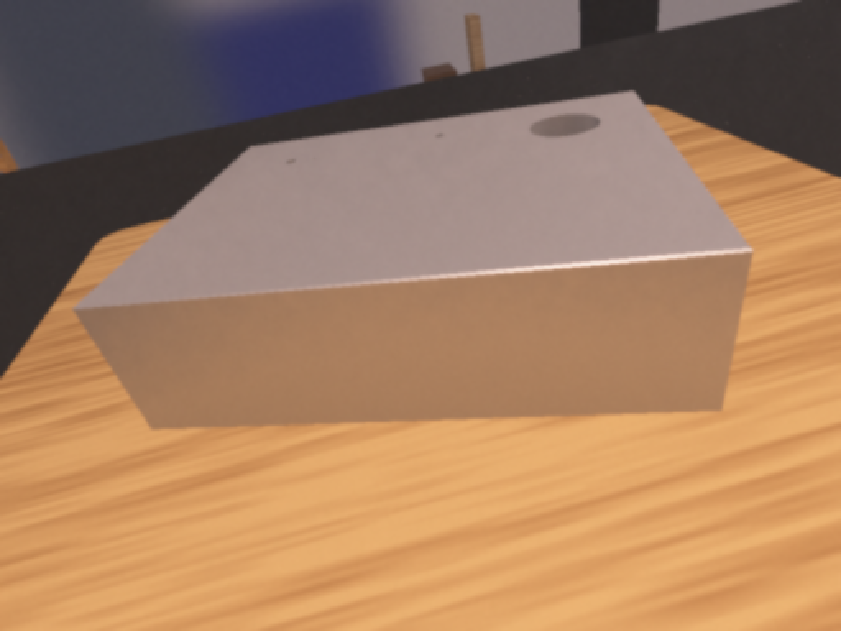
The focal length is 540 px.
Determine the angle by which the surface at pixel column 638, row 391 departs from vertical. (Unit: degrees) 0 degrees
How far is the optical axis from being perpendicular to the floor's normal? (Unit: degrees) 34 degrees
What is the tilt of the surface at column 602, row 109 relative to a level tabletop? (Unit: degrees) 1 degree
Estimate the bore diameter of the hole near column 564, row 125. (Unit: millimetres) 32 mm
